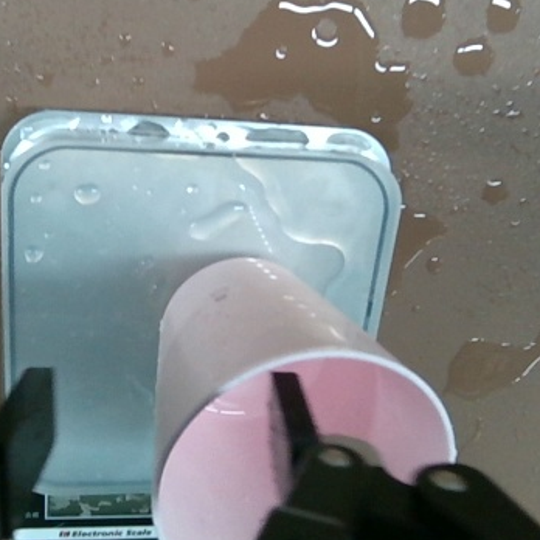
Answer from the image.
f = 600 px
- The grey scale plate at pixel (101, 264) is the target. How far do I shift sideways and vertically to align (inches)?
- Left: 0.9 in, up: 1.3 in.
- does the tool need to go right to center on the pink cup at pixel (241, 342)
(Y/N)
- Y.
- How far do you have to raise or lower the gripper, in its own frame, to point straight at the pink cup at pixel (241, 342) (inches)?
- Up: 1.0 in.
